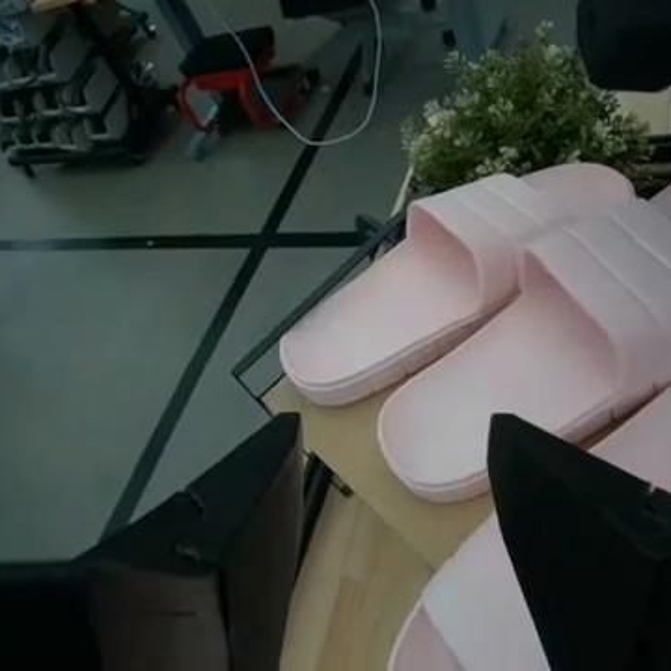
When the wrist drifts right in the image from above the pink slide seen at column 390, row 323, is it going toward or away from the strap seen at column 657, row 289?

Toward

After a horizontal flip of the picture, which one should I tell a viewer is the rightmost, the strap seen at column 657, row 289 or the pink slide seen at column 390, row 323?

The pink slide

